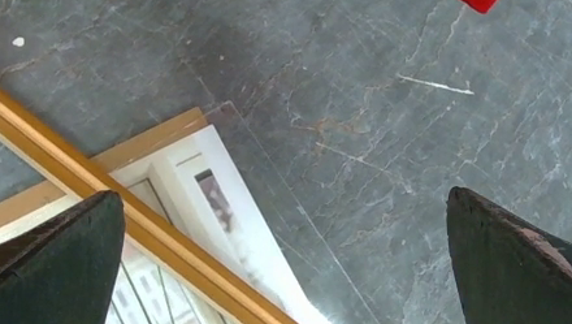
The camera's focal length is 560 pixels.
Q: How far is the point at <238, 103> from me, looking through this camera? [cm]
A: 40.3 centimetres
Q: From the camera, how far is the point at <13, 266>? [cm]
A: 9.4 centimetres
Q: depth from camera for the point at <455, 255>
[cm]
A: 14.2 centimetres
Q: Going by depth from the camera, is the point at <40, 180> the nearer one relative to the point at <549, 190>?
A: yes
Q: The point at <225, 262> — depth? [cm]
A: 37.7 centimetres
